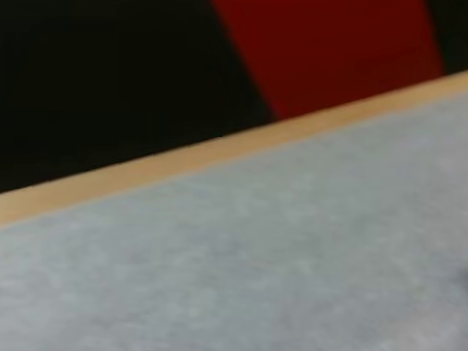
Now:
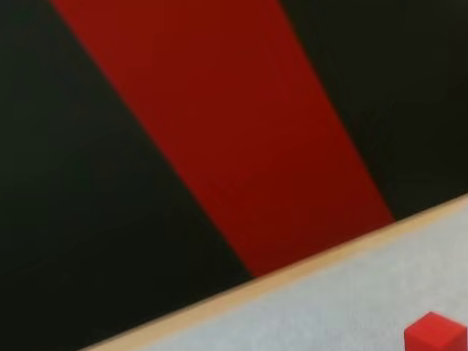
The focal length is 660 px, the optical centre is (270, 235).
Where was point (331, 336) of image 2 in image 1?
[384, 208]
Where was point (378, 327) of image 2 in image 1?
[443, 206]
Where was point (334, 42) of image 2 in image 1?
out of view
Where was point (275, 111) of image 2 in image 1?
out of view
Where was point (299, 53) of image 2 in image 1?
out of view
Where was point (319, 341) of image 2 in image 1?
[368, 213]
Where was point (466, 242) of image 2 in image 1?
out of view
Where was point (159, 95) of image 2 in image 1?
out of view
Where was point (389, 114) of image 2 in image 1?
out of view
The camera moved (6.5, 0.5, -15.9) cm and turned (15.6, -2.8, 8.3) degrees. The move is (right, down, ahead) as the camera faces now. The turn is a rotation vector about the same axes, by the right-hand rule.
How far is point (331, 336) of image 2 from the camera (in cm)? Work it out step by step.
Same point in image 1: (384, 208)
Lens distortion: small
With the camera's turn undone = (384, 208) rotated by (-15.6, 2.8, -8.3) degrees = (429, 371)
Parallax in x = 429 - 331 = 98 px
Pixels from centre = 429 - 270 = 159 px
Depth = (focal length * move right - pixels from centre * move ahead) / parallax = (660 * 6.5 - 159 * (-15.9)) / 98 = (4290 - (-2528.1)) / 98 = 6818.1 / 98 = 69.6 cm
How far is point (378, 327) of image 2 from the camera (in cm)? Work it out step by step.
Same point in image 1: (443, 206)
Lens distortion: small
With the camera's turn undone = (443, 206) rotated by (-15.6, 2.8, -8.3) degrees = (489, 360)
Parallax in x = 489 - 378 = 111 px
Pixels from centre = 489 - 270 = 219 px
Depth = (focal length * move right - pixels from centre * move ahead) / parallax = (660 * 6.5 - 219 * (-15.9)) / 111 = (4290 - (-3482.1)) / 111 = 7772.1 / 111 = 70.0 cm
